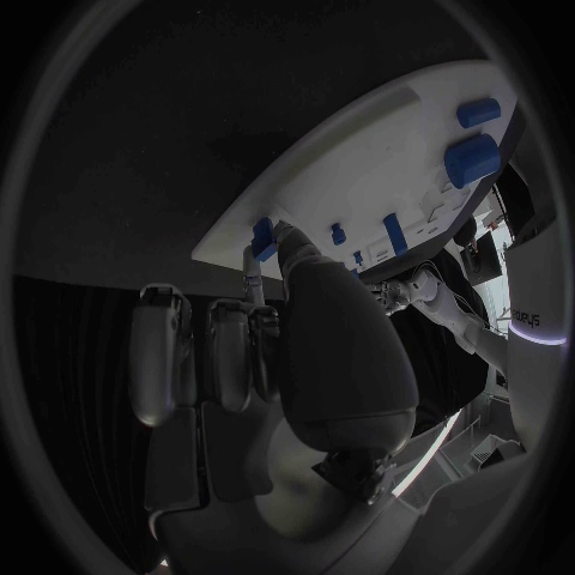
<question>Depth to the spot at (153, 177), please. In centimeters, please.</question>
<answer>7.7</answer>
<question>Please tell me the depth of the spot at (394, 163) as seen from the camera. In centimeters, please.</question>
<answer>8.9</answer>
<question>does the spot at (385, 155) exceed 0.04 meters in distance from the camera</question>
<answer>Yes</answer>
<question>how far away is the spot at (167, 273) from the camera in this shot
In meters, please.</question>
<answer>0.177</answer>
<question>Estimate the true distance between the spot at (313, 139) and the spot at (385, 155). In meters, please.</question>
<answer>0.050</answer>
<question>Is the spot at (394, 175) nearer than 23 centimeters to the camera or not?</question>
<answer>Yes</answer>
